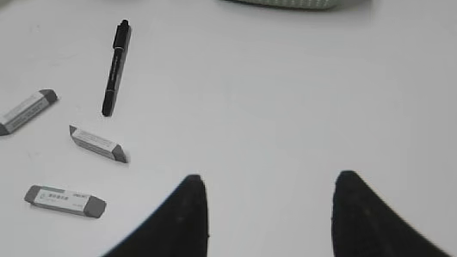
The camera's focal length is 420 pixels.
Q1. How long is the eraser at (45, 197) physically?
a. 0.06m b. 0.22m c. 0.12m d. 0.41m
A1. a

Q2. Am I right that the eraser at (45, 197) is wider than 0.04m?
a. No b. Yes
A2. a

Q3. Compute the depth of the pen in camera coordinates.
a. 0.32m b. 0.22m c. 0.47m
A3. c

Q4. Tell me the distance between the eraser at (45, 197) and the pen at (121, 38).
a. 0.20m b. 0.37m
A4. a

